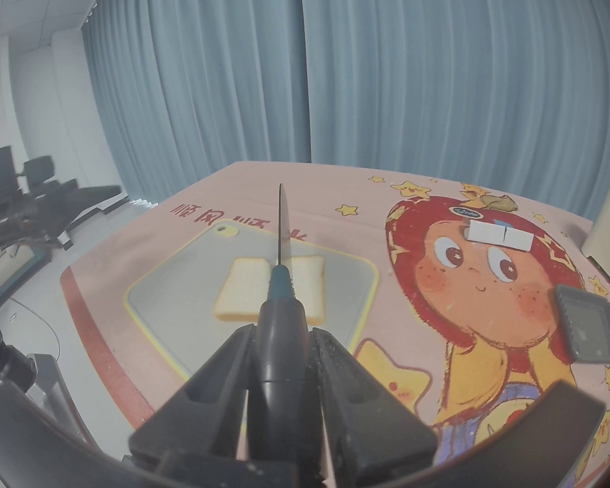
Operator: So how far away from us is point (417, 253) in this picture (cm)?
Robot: 23.7 cm or so.
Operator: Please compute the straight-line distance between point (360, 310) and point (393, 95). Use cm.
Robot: They're about 93.7 cm apart.
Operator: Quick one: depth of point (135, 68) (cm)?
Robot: 96.4 cm.
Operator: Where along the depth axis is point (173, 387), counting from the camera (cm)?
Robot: Somewhere near 12.4 cm.
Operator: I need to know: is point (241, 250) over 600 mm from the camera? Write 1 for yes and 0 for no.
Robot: 0
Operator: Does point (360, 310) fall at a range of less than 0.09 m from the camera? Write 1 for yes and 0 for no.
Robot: 0
